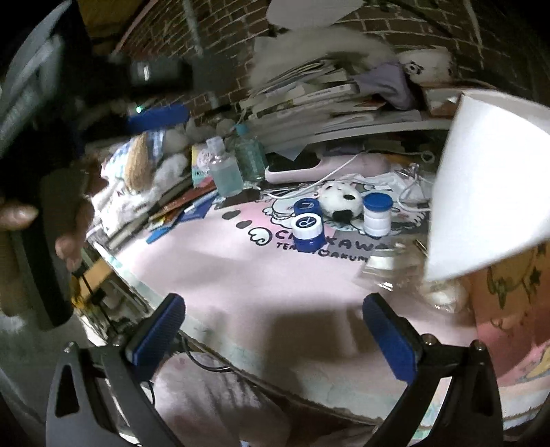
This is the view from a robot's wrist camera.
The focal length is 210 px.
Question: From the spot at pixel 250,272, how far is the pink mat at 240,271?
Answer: 1.2 cm

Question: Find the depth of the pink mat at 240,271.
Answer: 20.7 cm

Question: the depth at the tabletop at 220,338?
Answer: 14.8 cm

